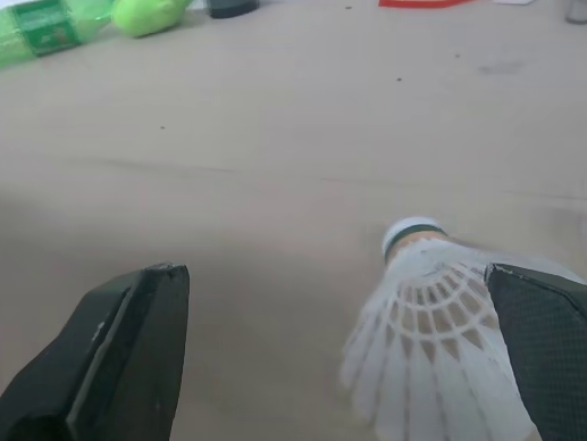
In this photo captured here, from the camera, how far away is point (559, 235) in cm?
17.9

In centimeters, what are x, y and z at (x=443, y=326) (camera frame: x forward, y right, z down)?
(15.4, 5.2, 3.7)

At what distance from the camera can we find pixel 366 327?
0.518ft

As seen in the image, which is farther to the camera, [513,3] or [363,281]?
[513,3]

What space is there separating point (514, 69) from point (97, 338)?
0.340 m

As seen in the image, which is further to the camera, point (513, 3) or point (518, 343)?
point (513, 3)

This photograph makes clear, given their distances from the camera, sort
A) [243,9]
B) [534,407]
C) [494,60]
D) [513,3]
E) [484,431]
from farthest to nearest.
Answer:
[243,9], [513,3], [494,60], [484,431], [534,407]

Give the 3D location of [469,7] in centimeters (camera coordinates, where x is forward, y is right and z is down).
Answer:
(44.8, 17.7, -21.3)

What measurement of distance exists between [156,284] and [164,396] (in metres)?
0.019

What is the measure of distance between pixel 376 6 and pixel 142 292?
51.0cm

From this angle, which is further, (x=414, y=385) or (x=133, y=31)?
(x=133, y=31)

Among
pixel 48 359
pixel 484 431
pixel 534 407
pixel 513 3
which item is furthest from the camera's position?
pixel 513 3

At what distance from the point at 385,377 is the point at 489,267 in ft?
0.196

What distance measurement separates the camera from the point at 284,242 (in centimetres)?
20.2

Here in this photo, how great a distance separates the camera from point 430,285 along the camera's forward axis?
163 mm

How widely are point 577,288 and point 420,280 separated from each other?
8.9 centimetres

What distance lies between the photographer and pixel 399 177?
0.758ft

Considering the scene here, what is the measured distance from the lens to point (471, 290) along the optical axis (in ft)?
0.524

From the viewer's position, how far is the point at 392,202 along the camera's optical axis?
214 mm

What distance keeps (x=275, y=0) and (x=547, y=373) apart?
0.608 metres

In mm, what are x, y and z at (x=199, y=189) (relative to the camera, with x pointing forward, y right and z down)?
(253, -53, -17)

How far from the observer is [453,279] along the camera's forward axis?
162 mm

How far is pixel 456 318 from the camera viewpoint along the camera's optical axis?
155mm
